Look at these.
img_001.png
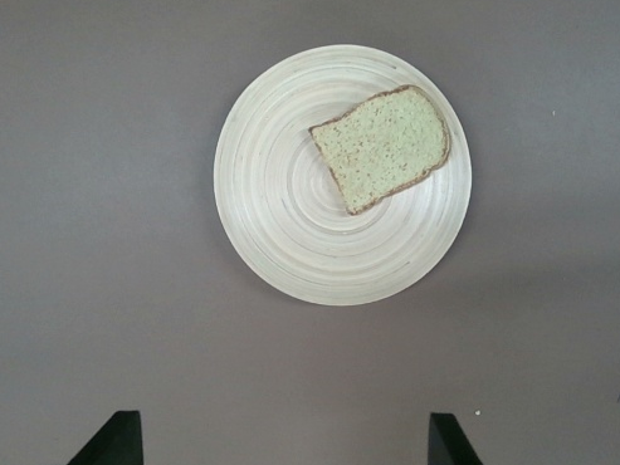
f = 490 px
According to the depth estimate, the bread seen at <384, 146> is 571 millimetres from the camera.
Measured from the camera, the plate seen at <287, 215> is 607 millimetres away.
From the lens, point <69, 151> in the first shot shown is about 622 millimetres away.
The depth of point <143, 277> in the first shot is 633 millimetres.
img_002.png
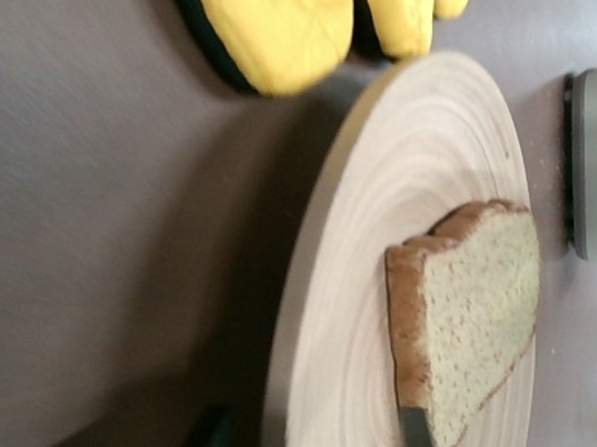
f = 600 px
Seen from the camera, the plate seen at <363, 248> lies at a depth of 233 millimetres.
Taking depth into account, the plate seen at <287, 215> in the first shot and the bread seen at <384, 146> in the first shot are 143 millimetres apart.
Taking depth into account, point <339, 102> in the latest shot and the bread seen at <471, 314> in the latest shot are 128 millimetres apart.
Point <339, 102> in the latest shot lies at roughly 261 millimetres from the camera.
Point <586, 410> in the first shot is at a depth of 624 millimetres.
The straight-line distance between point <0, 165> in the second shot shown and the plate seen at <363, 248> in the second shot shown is 133 millimetres.
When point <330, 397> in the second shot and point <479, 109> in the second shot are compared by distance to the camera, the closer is point <330, 397> in the second shot.
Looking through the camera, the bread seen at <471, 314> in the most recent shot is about 298 millimetres away.
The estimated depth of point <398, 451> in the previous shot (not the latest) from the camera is 640 millimetres.
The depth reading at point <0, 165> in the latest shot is 140 millimetres.
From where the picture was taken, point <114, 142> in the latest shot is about 165 millimetres away.
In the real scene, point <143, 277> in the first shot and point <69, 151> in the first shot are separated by 183 millimetres, point to point.
